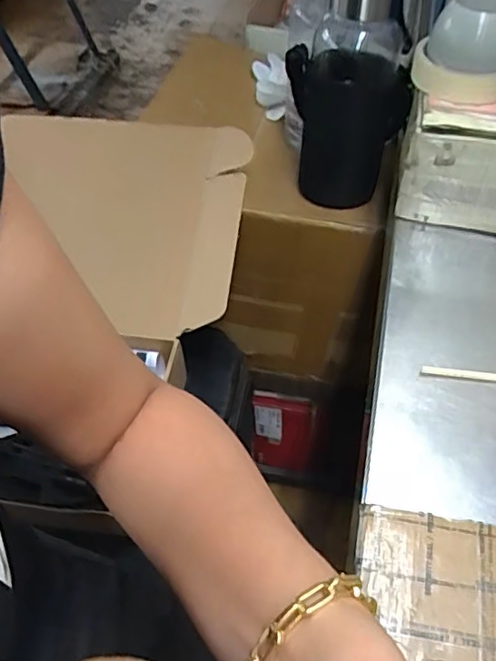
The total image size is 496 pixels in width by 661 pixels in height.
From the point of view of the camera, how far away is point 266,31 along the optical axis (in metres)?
0.91

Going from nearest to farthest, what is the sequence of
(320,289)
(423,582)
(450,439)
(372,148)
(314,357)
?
(423,582) < (450,439) < (372,148) < (320,289) < (314,357)

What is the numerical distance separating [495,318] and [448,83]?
0.22 m

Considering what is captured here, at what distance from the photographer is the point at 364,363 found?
2.678 ft

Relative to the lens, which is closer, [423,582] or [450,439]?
[423,582]

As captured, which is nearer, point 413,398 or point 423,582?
point 423,582

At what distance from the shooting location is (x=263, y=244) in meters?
0.71

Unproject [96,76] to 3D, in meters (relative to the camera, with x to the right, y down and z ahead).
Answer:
(-0.609, -1.007, 2.537)

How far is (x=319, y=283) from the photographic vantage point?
2.402 ft

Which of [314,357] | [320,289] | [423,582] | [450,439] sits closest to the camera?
[423,582]

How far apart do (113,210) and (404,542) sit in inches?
25.32

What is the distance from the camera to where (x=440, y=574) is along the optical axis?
0.988 feet

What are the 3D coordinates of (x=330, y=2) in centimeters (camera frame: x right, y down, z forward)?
(8.4, -31.8, 61.9)

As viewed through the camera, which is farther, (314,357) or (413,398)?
(314,357)

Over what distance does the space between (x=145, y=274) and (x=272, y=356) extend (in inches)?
8.60

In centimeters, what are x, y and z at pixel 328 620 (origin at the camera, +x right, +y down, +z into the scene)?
(2.6, 9.3, 16.7)

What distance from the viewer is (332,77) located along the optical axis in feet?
1.99

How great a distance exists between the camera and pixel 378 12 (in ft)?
2.02

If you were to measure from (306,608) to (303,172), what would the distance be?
639 mm

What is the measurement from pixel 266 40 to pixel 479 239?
21.17 inches

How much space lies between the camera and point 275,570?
0.635 ft

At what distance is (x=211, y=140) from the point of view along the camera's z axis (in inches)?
27.74

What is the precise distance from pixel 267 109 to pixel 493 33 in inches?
15.97
